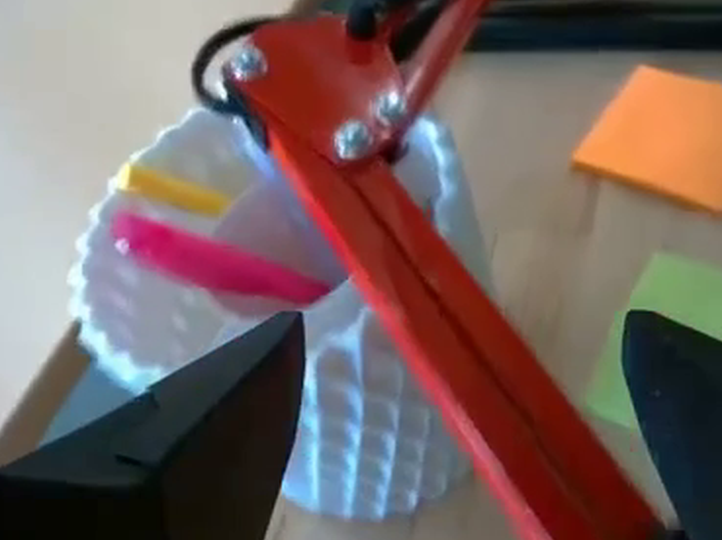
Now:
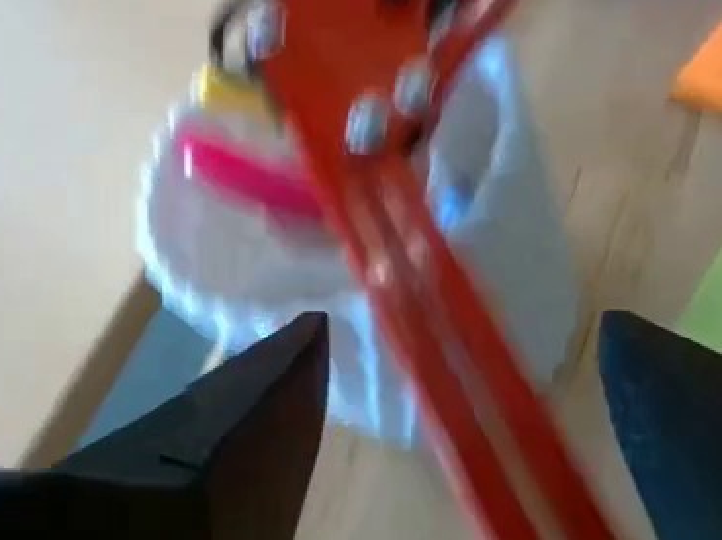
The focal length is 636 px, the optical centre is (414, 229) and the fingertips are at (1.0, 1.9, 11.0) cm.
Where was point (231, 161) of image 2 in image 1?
[171, 235]
